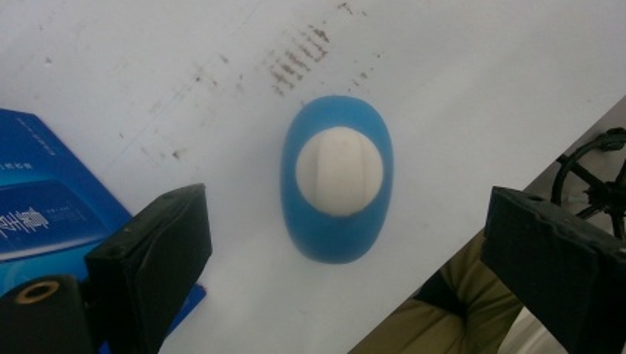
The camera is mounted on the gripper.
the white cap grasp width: 0.033 m
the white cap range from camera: 0.111 m
